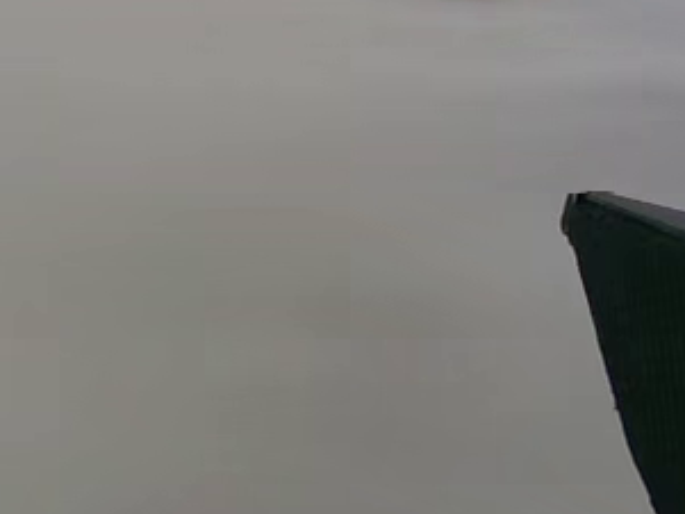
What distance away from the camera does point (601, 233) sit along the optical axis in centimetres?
10.3

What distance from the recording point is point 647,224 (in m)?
0.09

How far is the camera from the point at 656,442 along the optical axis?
9.1cm

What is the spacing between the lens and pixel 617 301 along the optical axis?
99 mm

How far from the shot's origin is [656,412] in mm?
91
